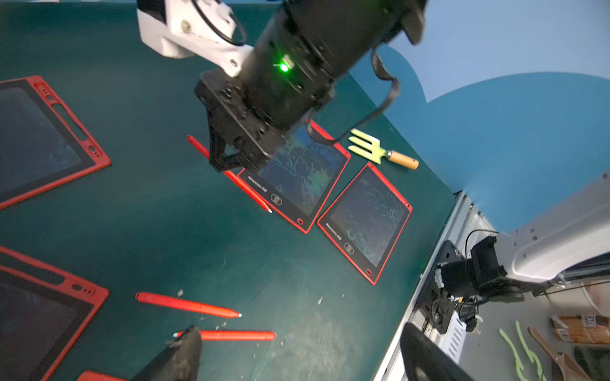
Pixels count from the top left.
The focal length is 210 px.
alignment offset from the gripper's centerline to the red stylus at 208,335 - left: 10.5 centimetres, down: 14.3 centimetres
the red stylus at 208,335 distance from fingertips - 20.1 centimetres
